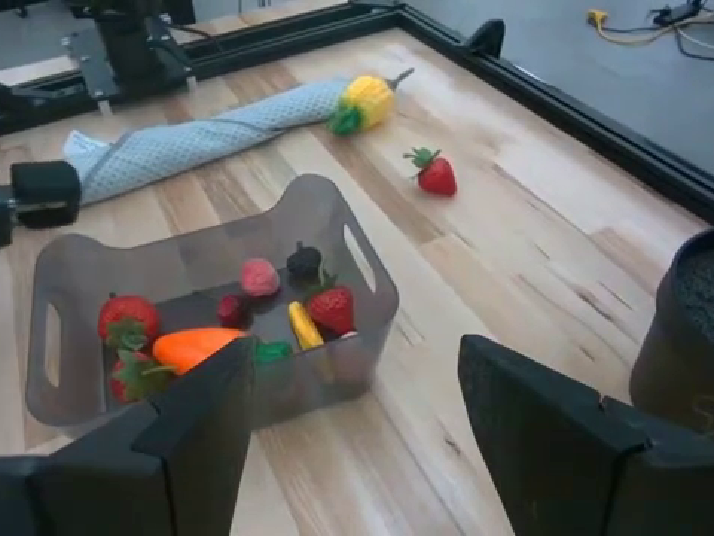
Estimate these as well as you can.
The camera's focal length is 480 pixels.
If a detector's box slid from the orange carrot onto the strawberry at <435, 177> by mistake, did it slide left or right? Right
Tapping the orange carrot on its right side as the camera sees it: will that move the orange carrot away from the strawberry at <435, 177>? Yes
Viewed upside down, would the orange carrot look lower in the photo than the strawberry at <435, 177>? No
